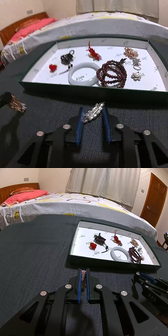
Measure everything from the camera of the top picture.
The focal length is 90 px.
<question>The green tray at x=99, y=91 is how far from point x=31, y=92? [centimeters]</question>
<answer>Approximately 16.4 cm</answer>
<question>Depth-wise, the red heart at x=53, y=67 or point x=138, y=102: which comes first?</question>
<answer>Point x=138, y=102</answer>
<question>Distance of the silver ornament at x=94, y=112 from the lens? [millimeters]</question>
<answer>Approximately 123 mm</answer>
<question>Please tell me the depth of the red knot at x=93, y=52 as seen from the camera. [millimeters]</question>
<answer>Approximately 221 mm</answer>
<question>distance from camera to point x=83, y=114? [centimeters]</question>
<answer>Approximately 11.1 cm</answer>
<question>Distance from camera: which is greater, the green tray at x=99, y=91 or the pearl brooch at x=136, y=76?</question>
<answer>The pearl brooch</answer>
